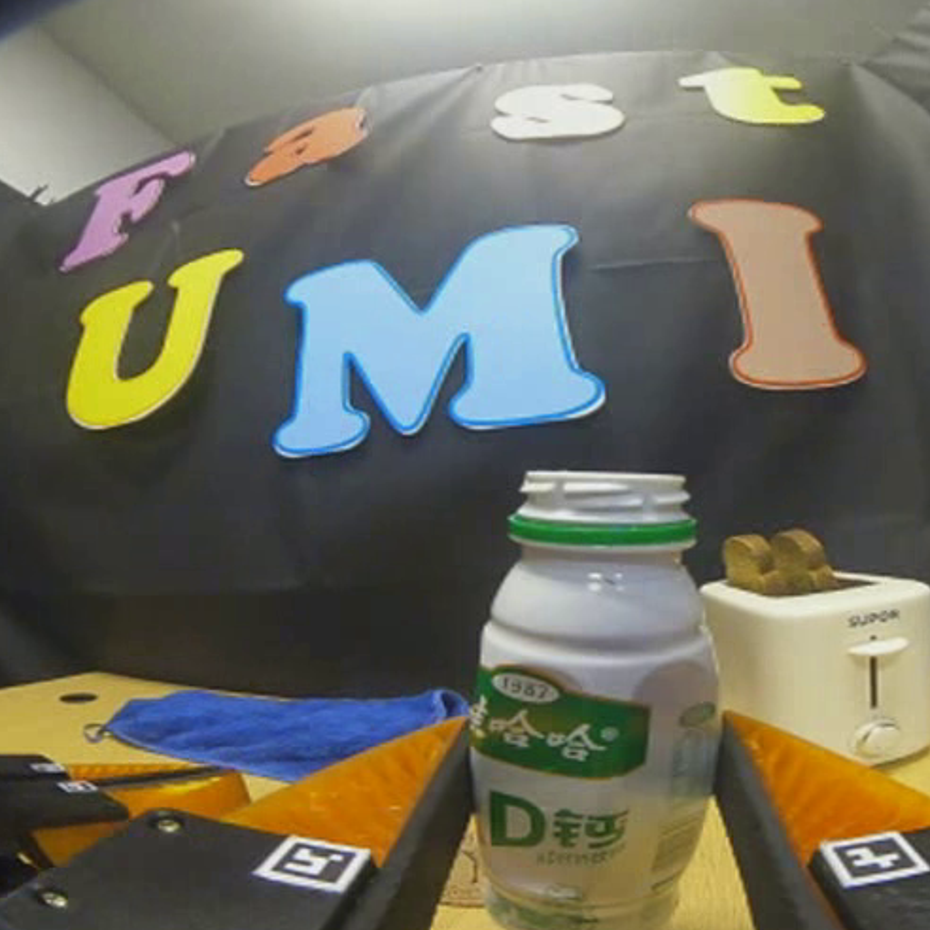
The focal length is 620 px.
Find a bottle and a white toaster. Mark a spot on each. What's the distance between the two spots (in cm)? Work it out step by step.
Bottle: pixel (598, 675), depth ≈ 11.5 cm
White toaster: pixel (825, 653), depth ≈ 32.2 cm
Gap across the image ≈ 15.7 cm
Depth gap = 32.2 - 11.5 = 20.7 cm
Total distance = √(gap across the image² + depth gap²) = √(15.7² + 20.7²) = 26.0 cm
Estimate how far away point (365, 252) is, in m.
0.637
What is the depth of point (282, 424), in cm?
64.7
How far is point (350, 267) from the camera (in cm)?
63.9
